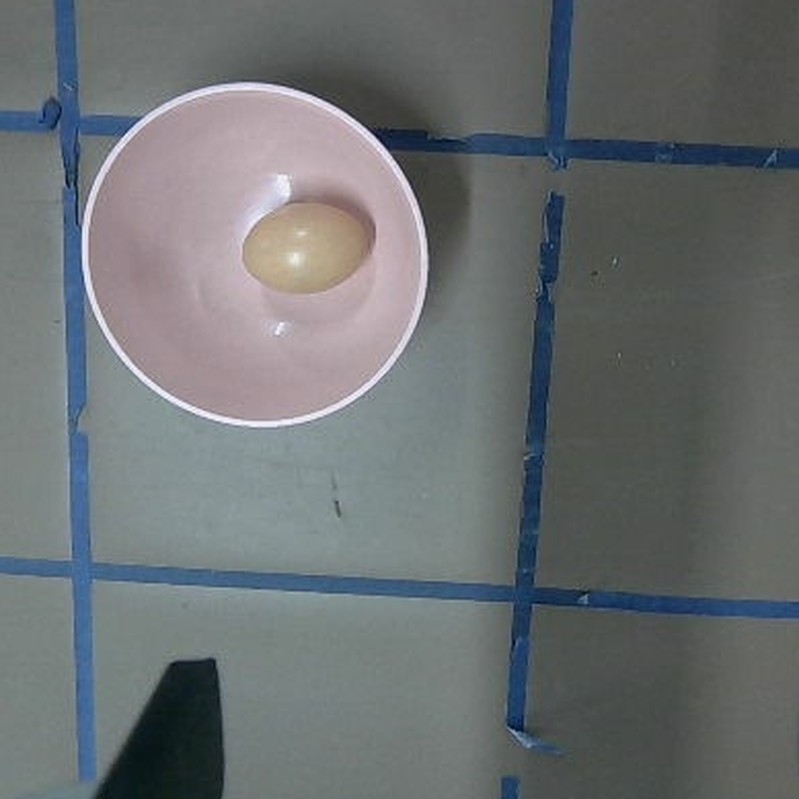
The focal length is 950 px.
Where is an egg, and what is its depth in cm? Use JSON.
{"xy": [305, 245], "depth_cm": 43.7}
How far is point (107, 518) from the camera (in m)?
0.51
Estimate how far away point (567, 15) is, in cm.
44.5
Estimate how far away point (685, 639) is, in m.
0.51
